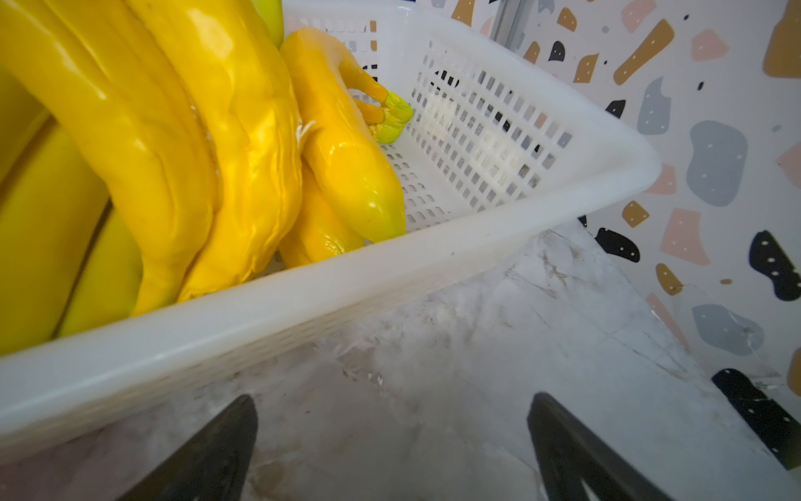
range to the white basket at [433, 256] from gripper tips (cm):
5.3
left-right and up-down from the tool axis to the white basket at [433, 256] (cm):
1.0 right, 5.1 up
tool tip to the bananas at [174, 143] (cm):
10.7
